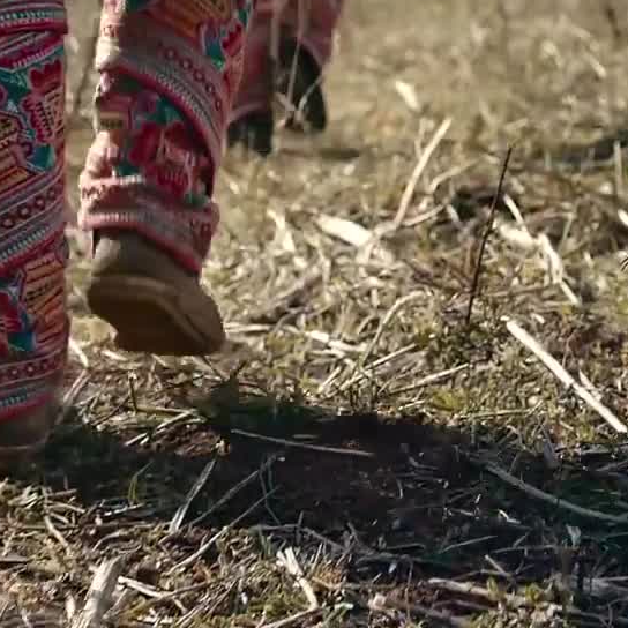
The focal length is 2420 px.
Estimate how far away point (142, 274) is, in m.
1.990
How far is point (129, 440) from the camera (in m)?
2.135
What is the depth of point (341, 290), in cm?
250.0
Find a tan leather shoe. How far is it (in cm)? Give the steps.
Position in the image: (151, 300)
Edges: (95, 251), (215, 353)
Size in the image = √((215 - 95)² + (353 - 251)²) = 157 px
Real size ≈ 13.0 cm
Depth = focal length · real size / size in the image = 2420 · 13.0 / 157 = 200.4 cm
